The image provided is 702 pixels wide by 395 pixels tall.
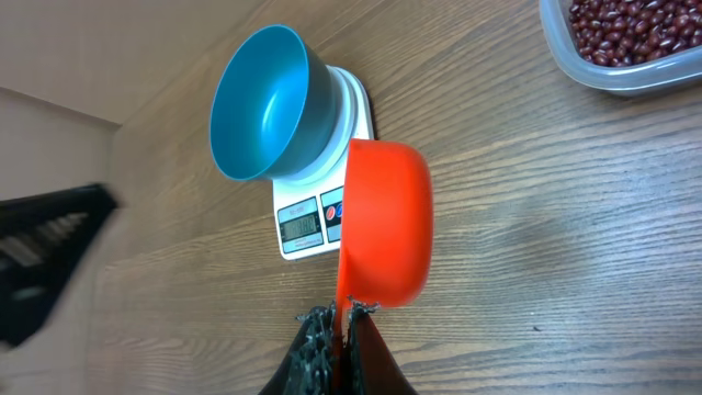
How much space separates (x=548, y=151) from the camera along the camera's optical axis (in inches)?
10.97

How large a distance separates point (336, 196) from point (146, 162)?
0.605 meters

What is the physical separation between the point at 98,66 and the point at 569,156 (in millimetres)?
838

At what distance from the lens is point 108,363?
2.429 feet

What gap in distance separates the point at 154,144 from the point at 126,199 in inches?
6.31

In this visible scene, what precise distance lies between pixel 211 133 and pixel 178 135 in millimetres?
349

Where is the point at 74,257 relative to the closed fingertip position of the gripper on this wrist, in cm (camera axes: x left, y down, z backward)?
(14.9, -0.1, -9.8)

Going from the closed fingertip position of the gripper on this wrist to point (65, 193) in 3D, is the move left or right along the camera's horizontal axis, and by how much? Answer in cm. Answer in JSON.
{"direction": "left", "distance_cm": 15.5}

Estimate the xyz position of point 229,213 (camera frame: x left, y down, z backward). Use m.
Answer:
(0.181, 0.027, -0.545)

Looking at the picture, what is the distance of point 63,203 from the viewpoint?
0.188 meters

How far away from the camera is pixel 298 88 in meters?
0.420

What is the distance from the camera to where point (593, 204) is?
0.834ft

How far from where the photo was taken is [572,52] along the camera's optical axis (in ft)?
0.703

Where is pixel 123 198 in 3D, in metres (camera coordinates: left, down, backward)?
(0.537, 0.005, -0.846)

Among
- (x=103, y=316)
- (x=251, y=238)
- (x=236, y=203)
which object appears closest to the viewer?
(x=251, y=238)

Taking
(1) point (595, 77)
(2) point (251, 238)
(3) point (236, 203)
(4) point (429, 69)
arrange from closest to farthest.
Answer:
(1) point (595, 77) → (4) point (429, 69) → (2) point (251, 238) → (3) point (236, 203)

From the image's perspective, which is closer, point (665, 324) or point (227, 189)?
point (665, 324)

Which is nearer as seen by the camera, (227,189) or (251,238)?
(251,238)

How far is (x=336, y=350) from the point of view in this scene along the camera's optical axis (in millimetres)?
70

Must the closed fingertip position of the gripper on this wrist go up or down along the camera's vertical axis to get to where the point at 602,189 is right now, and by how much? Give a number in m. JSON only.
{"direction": "up", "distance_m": 0.040}

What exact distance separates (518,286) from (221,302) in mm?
410

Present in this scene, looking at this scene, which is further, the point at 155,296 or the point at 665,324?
the point at 155,296

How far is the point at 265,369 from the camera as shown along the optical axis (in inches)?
17.26

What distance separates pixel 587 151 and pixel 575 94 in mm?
47

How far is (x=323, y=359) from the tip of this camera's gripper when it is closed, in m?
0.031

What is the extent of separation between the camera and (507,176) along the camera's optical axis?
0.970 ft

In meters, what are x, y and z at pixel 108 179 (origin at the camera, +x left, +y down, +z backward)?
(0.630, -0.043, -0.927)
